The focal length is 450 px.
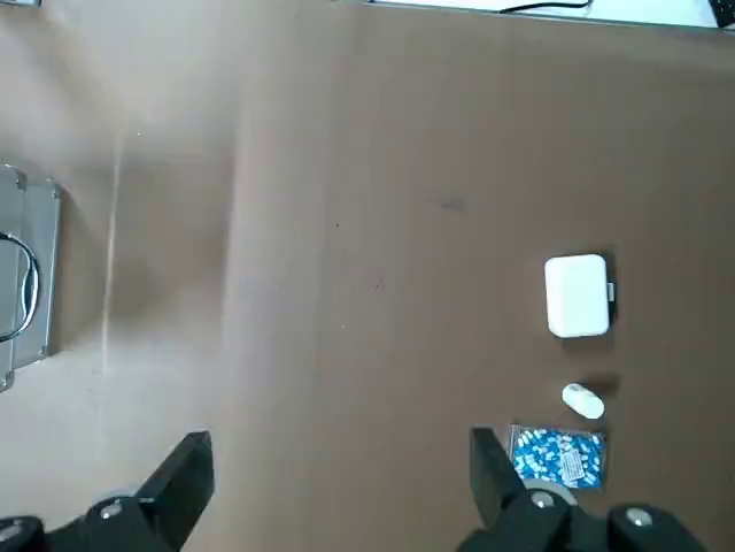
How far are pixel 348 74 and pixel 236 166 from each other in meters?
0.198

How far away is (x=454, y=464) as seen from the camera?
2.070ft

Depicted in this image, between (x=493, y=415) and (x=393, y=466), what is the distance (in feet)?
0.522

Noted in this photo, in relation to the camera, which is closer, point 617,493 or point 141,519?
point 141,519

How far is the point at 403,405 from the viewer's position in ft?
2.056

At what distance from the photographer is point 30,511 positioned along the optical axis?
0.634 m

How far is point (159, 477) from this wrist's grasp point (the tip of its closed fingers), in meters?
0.063

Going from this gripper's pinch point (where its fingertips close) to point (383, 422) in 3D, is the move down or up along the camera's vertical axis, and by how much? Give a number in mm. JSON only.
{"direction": "down", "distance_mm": 150}

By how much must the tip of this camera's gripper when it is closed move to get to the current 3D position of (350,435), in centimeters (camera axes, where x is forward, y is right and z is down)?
(47.3, -1.7, 16.8)

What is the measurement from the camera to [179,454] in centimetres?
12.3

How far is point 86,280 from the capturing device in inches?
24.27

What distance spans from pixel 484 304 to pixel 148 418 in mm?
500

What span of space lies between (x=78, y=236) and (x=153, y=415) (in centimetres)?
27.2

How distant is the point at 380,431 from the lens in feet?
2.061

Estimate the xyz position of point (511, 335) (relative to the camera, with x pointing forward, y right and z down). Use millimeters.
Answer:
(622, 200, 80)

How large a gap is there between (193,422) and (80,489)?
0.628 ft

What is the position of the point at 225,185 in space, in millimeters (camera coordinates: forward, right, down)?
(610, -197, -127)

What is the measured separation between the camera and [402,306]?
619mm

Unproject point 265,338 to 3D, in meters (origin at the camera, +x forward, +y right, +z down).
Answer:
(0.621, -0.144, 0.085)

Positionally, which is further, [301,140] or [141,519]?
[301,140]

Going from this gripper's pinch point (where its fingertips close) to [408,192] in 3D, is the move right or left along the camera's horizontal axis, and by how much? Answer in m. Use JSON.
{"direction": "right", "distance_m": 0.062}

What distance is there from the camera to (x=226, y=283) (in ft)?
2.024

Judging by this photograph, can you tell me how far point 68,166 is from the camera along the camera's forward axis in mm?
608

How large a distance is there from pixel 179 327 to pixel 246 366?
0.354ft
